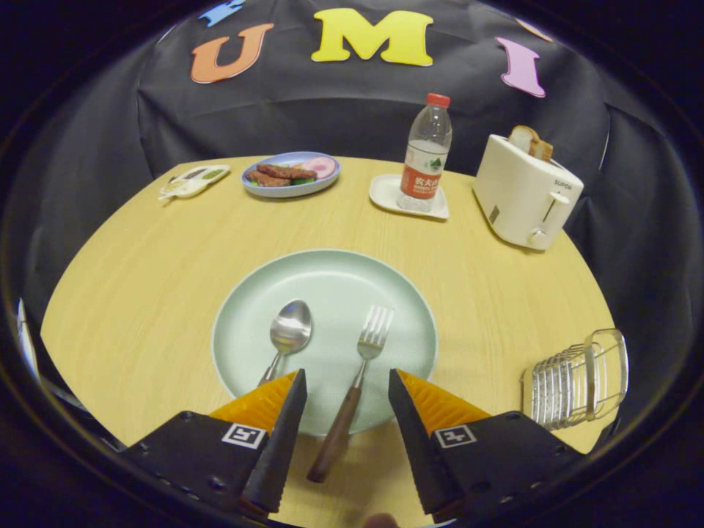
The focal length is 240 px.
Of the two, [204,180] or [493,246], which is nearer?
[493,246]

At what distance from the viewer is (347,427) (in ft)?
0.437

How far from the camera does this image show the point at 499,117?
1.483 ft

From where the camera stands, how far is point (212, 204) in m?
0.383

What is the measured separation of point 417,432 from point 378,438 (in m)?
0.105

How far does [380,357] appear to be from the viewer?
7.63 inches

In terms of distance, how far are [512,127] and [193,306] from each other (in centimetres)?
89.0

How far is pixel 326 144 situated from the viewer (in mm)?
621

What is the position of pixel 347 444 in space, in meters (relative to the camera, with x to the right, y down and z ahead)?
(-0.004, 0.165, 0.133)

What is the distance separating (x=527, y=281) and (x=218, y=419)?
0.379 m

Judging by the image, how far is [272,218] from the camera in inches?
13.81

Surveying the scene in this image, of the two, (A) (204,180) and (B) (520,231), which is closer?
(B) (520,231)

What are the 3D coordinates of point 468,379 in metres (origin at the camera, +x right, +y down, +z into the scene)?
(0.112, 0.125, 0.179)

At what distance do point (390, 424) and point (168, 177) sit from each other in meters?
0.839

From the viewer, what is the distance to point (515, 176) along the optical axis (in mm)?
264

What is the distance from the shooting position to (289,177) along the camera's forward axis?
15.73 inches
